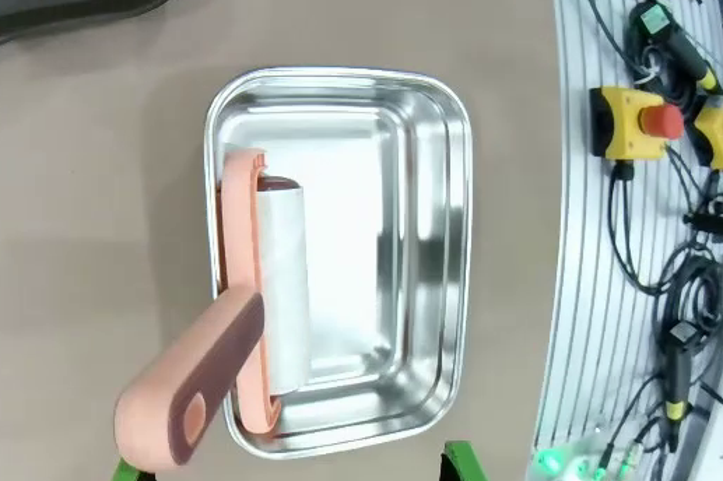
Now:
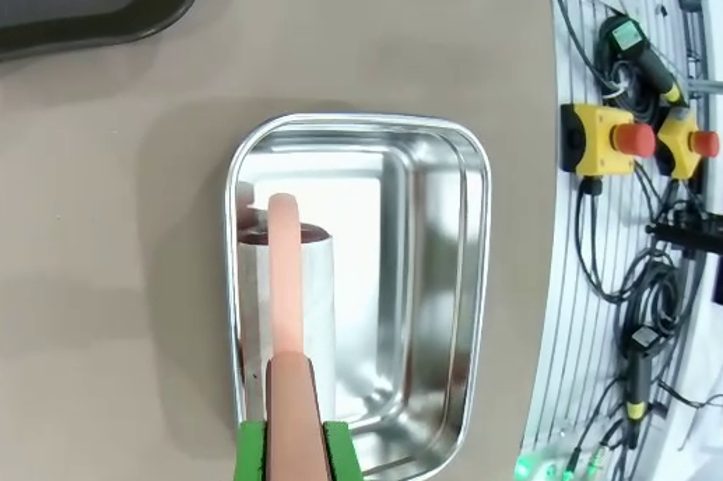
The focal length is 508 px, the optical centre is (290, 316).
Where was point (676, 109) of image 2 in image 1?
[713, 97]
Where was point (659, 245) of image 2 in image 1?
[699, 238]
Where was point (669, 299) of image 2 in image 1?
[710, 296]
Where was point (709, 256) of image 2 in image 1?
out of view
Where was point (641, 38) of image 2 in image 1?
[668, 21]
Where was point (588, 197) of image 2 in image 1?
[620, 183]
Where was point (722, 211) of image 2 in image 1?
out of view
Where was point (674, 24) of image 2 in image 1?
[711, 13]
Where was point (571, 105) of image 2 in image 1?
[599, 89]
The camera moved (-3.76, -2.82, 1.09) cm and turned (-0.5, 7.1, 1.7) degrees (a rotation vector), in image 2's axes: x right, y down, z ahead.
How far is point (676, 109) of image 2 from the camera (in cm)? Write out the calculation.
Match in image 1: (713, 97)
Lens distortion: too large to triangulate
Depth by eye ≈ 52.6 cm
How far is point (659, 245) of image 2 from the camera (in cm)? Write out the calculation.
Match in image 1: (699, 238)
Lens distortion: too large to triangulate
Depth by eye ≈ 62.1 cm
